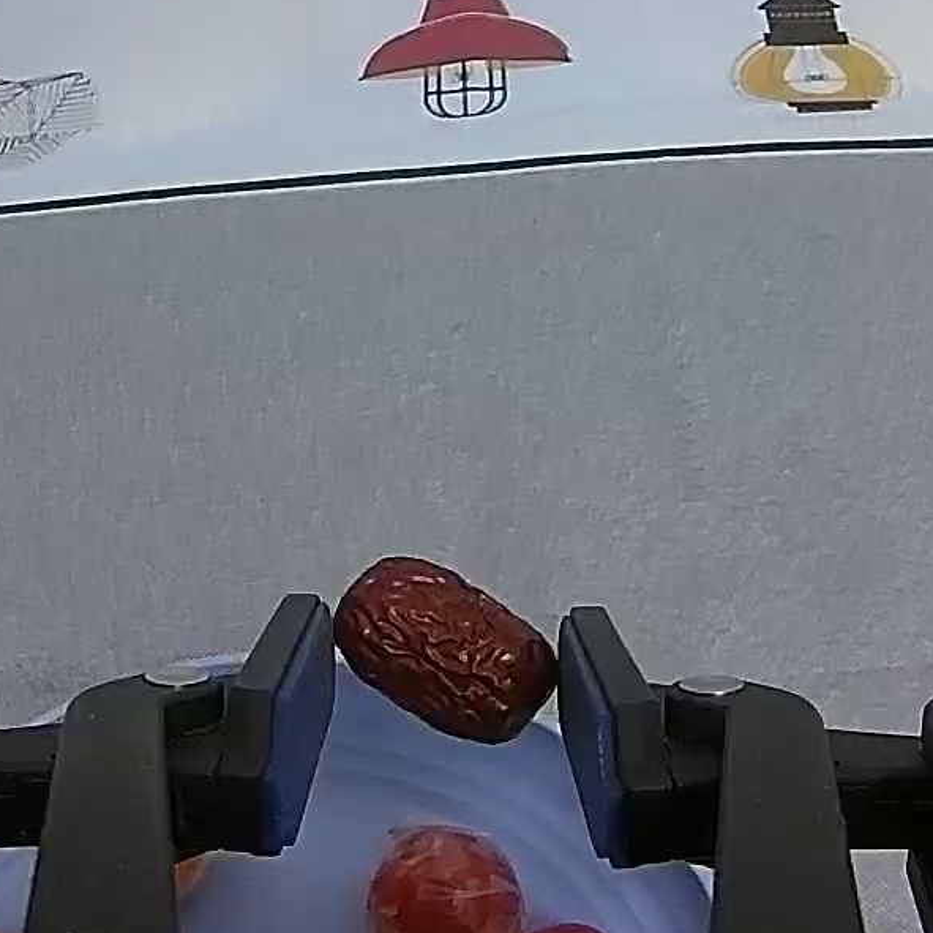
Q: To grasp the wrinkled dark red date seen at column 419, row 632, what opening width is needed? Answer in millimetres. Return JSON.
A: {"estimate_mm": 18}
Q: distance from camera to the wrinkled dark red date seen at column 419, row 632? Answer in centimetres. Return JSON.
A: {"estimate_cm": 14.3}
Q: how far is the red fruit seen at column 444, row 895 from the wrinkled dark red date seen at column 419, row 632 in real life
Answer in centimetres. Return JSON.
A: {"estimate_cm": 10.7}
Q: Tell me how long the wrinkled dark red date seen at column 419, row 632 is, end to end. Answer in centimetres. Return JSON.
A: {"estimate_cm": 2.8}
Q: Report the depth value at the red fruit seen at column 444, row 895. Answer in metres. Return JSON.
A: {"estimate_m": 0.220}
